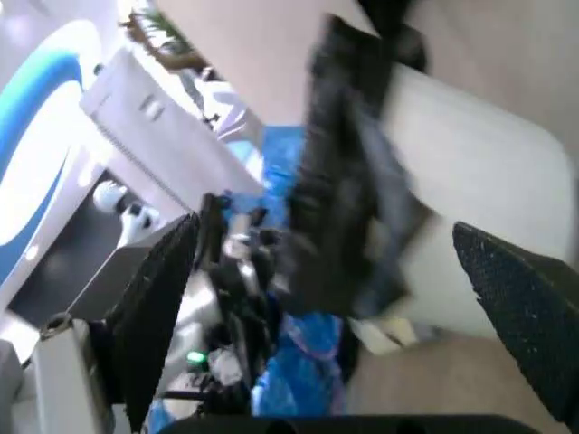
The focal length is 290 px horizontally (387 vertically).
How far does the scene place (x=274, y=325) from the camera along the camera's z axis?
81.9 cm

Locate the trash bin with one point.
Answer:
[488,172]

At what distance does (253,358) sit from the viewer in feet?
2.64
